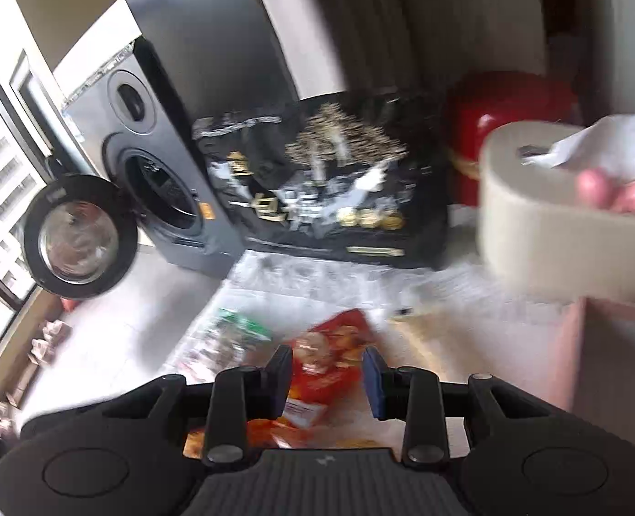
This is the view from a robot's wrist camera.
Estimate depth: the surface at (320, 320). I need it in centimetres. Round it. 28
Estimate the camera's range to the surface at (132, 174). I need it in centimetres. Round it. 99
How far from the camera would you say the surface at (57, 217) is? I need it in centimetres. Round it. 93
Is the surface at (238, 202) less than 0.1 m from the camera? no
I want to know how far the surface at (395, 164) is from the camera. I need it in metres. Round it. 0.24
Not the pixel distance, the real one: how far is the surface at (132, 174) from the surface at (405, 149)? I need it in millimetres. 1042
